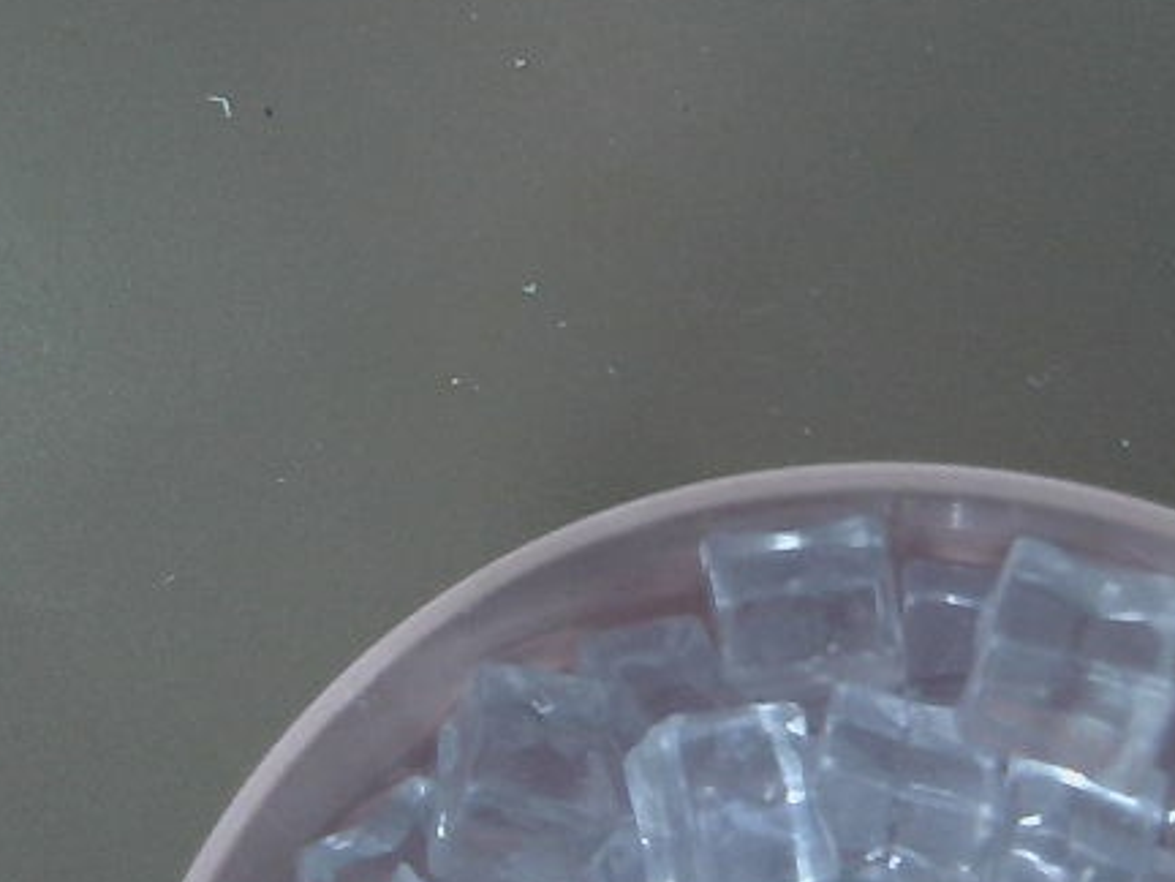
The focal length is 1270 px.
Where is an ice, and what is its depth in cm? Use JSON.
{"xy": [727, 820], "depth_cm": 16.5}
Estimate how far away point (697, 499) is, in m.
0.157
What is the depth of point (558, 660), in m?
0.185
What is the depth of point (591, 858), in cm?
17.8
